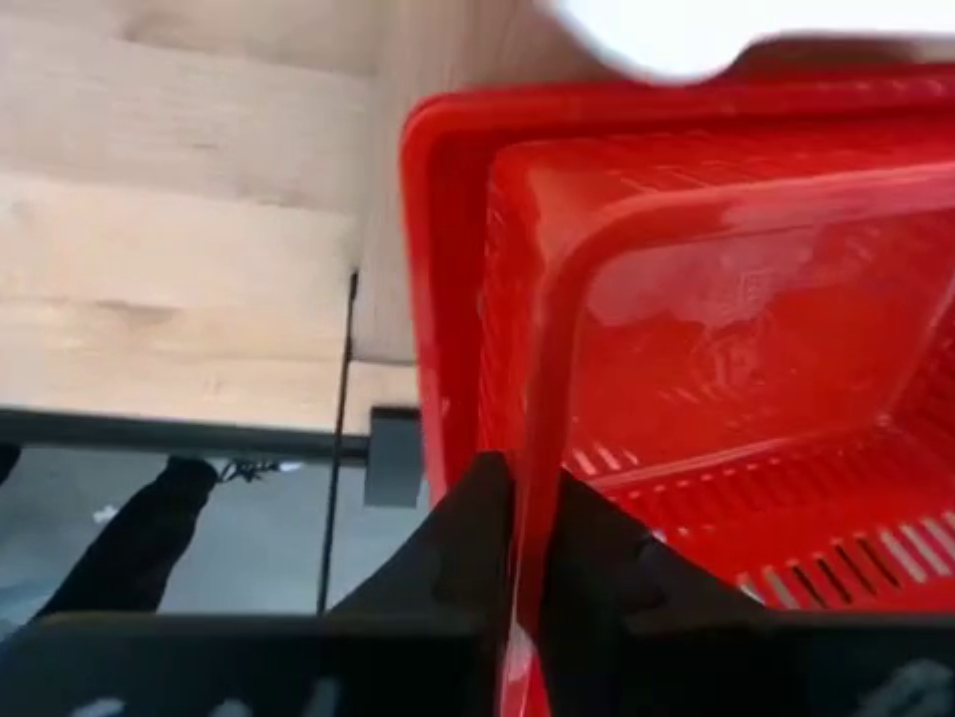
How far are you from the red basket at pixel (755,277)? Measure from the fingertips. Give it in inches. A rough figure will do.
=> 5
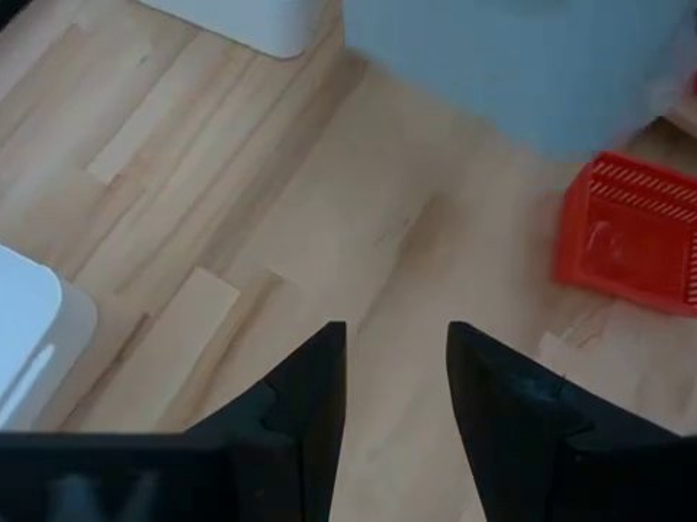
How far are you from the red basket at pixel (658,229)? Measure from the fingertips. Give it in inches. A rough figure will do.
=> 17
